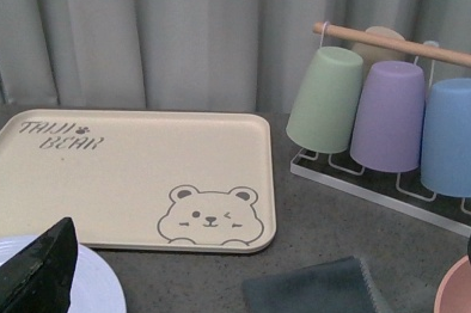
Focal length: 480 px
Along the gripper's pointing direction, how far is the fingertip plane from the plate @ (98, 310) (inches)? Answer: about 7.4 in
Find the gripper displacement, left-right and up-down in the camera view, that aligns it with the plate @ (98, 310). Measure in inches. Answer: 4.5 in left, 10.4 in down
